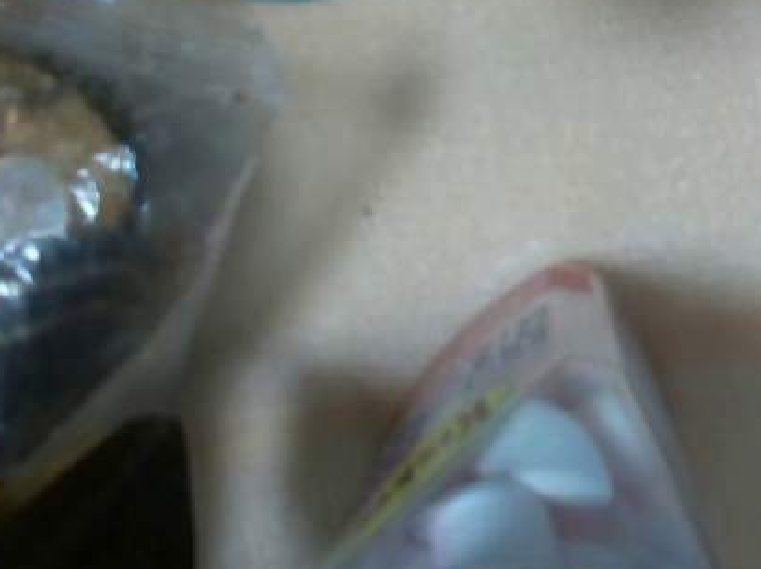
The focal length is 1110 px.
Input: Distance of the bag at column 15, row 232 from the gripper fingertips?
Output: I'd put it at 5.9 centimetres.
